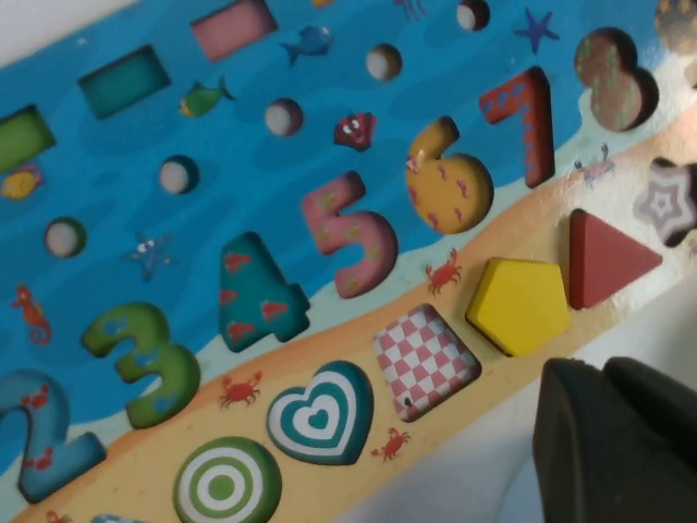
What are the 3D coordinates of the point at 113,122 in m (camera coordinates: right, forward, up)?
(-0.075, 0.212, 0.046)

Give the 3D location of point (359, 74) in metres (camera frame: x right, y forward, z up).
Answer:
(0.003, 0.220, 0.064)

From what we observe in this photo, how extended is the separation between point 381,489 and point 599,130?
0.148 m

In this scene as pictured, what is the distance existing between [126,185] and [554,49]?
152 millimetres

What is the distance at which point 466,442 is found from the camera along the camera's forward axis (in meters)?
0.239

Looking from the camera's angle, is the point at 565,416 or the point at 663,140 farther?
the point at 663,140

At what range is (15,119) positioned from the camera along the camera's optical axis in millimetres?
208

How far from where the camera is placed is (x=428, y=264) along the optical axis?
0.741ft

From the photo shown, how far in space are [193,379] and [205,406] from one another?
0.033ft

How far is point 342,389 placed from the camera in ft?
0.740

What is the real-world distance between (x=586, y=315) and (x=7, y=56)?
20.9 cm

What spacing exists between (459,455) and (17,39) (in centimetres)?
20.2

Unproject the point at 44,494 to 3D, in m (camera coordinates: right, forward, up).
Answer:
(-0.097, 0.212, -0.072)

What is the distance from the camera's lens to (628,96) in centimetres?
24.0

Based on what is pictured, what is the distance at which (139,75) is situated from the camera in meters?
0.213

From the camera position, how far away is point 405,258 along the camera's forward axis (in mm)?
226

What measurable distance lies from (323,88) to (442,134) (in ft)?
0.142

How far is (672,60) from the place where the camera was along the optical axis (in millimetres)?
244

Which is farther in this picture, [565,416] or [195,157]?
[195,157]

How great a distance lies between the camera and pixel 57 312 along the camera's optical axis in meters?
0.212

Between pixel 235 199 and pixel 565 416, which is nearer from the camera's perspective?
pixel 565 416
